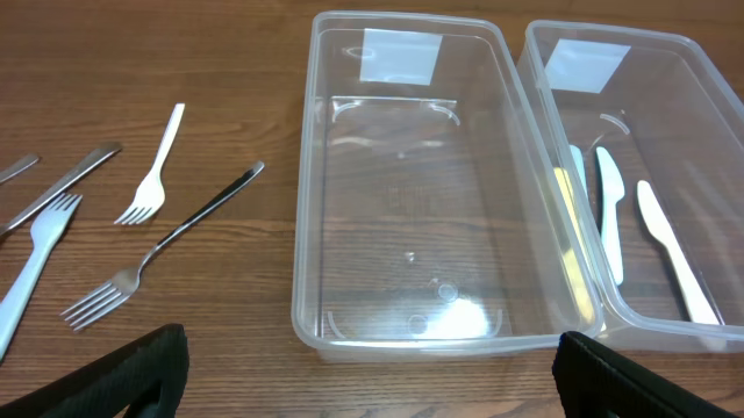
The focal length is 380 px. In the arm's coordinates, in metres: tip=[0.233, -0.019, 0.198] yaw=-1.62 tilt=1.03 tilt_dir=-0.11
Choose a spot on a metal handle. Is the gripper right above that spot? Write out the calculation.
Metal handle: pixel (109, 149)
Going straight down, the gripper lands at: (342, 411)
Gap right in the image ~ -0.242 m
Gap up in the image ~ 0.226 m
Image right, in the arm's axes = (cos(yaw), sin(yaw)) = (cos(-1.62), sin(-1.62)) = (-0.049, -0.999)
Image up, in the arm's axes = (-sin(yaw), cos(yaw)) = (0.999, -0.049)
Move = gap right * image right + gap up * image up = -0.242 * (-0.049, -0.999) + 0.226 * (0.999, -0.049) = (0.238, 0.231) m
Target = tip + move = (0.233, -0.019) + (0.238, 0.231) = (0.471, 0.212) m
Distance to move = sqrt(0.238**2 + 0.231**2) = 0.332 m
Lined up (within 0.02 m)? 0.332 >= 0.02, so no
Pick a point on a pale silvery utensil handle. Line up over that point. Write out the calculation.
Pale silvery utensil handle: pixel (24, 283)
Going straight down, the gripper lands at: (342, 411)
Gap right in the image ~ -0.253 m
Gap up in the image ~ 0.084 m
Image right, in the arm's axes = (cos(yaw), sin(yaw)) = (cos(-1.62), sin(-1.62)) = (-0.049, -0.999)
Image up, in the arm's axes = (-sin(yaw), cos(yaw)) = (0.999, -0.049)
Move = gap right * image right + gap up * image up = -0.253 * (-0.049, -0.999) + 0.084 * (0.999, -0.049) = (0.096, 0.249) m
Target = tip + move = (0.233, -0.019) + (0.096, 0.249) = (0.329, 0.230) m
Distance to move = sqrt(0.096**2 + 0.249**2) = 0.267 m
Already lined up (within 0.02 m)? 0.267 >= 0.02, so no
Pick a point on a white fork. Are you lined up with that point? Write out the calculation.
White fork: pixel (148, 202)
Going straight down, the gripper lands at: (342, 411)
Gap right in the image ~ -0.186 m
Gap up in the image ~ 0.166 m
Image right, in the arm's axes = (cos(yaw), sin(yaw)) = (cos(-1.62), sin(-1.62)) = (-0.049, -0.999)
Image up, in the arm's axes = (-sin(yaw), cos(yaw)) = (0.999, -0.049)
Move = gap right * image right + gap up * image up = -0.186 * (-0.049, -0.999) + 0.166 * (0.999, -0.049) = (0.175, 0.178) m
Target = tip + move = (0.233, -0.019) + (0.175, 0.178) = (0.408, 0.159) m
Distance to move = sqrt(0.175**2 + 0.178**2) = 0.250 m
Lined up (within 0.02 m)? 0.250 >= 0.02, so no
